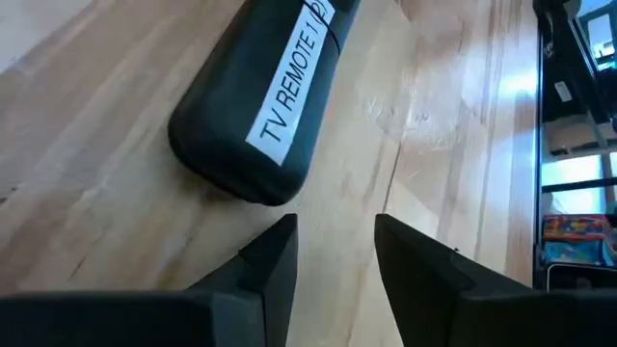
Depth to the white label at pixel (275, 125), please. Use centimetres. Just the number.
9.2

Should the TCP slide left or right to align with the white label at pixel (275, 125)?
left

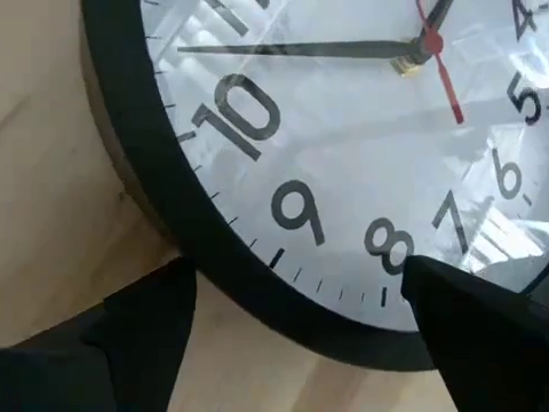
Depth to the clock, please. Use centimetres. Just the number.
12.7

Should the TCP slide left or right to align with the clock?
right

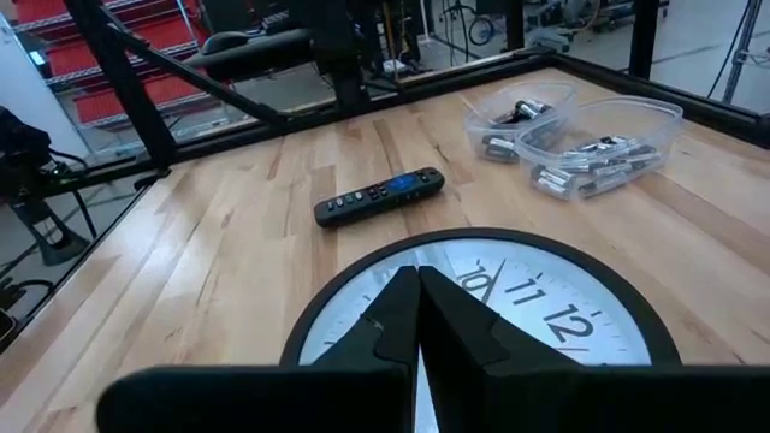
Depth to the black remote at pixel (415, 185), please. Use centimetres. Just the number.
40.3

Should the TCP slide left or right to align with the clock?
right

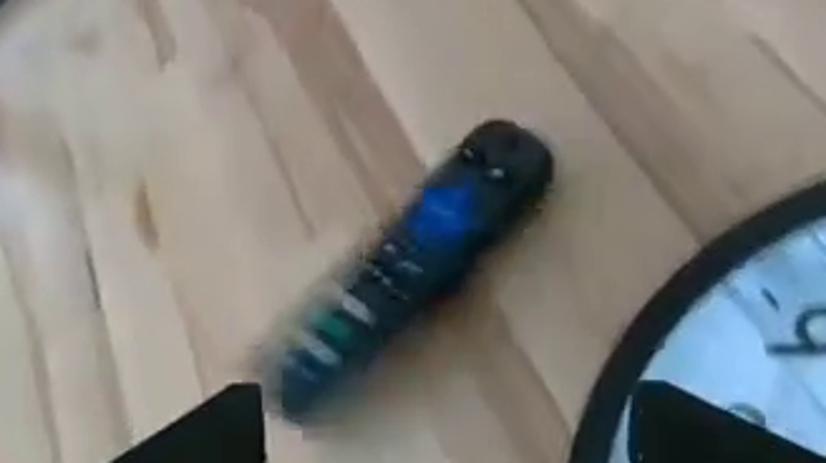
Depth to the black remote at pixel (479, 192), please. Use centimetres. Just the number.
29.9

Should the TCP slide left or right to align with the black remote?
right

